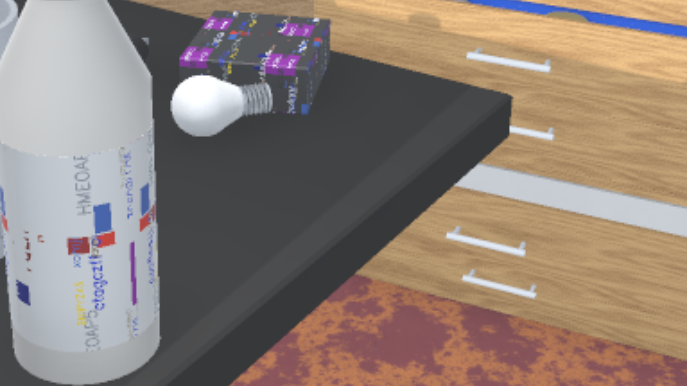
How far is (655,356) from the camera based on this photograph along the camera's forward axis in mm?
2115

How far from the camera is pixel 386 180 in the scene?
0.606m

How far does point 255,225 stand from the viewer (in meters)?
0.562

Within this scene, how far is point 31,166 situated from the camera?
41.0 centimetres

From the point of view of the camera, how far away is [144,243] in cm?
44.2

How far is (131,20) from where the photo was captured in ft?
2.617

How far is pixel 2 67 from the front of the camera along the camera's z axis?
409 mm

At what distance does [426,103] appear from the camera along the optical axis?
2.272ft

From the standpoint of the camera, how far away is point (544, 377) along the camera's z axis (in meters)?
2.048
